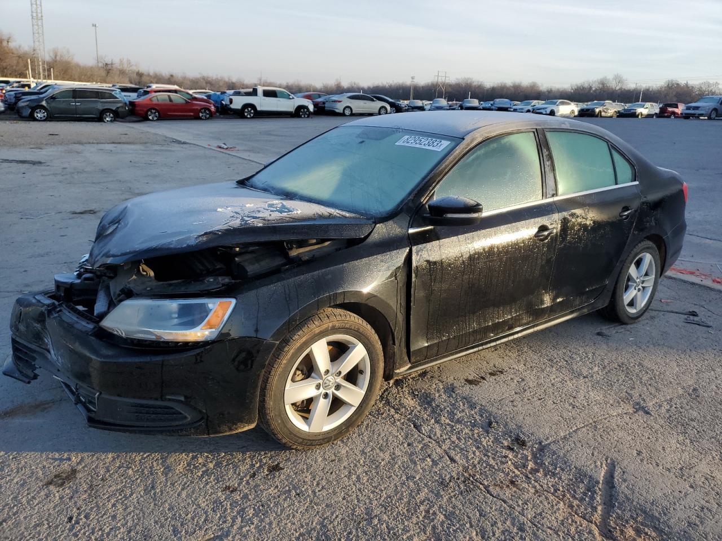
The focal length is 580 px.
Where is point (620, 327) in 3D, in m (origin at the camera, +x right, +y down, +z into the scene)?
(2.05, 0.45, 4.60)

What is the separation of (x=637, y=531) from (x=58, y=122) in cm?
2829

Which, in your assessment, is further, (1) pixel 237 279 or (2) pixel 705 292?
(2) pixel 705 292

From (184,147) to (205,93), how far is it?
86.8 feet

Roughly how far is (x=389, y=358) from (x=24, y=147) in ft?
50.8

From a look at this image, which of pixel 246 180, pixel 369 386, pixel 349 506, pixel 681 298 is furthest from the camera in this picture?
pixel 681 298

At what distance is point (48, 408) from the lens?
10.4 feet

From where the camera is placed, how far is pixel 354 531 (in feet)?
7.86

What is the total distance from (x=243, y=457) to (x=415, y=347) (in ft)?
3.48

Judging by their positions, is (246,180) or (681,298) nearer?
(246,180)

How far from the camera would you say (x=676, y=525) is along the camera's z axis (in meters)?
2.48

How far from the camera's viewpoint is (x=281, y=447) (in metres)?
2.96

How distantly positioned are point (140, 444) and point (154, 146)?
1531 cm

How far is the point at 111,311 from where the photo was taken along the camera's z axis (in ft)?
8.76

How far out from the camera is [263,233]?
2746mm

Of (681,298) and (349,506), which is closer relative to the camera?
(349,506)

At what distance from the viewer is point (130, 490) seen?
259 cm

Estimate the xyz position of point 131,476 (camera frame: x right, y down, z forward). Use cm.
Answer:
(-106, 95, 269)

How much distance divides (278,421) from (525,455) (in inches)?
49.0

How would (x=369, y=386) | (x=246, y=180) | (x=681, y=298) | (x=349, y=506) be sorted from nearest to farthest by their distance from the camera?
(x=349, y=506) < (x=369, y=386) < (x=246, y=180) < (x=681, y=298)

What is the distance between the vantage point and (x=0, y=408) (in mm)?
3158

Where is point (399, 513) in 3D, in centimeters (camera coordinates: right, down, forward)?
(16, 104, 250)

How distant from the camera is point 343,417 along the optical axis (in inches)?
117
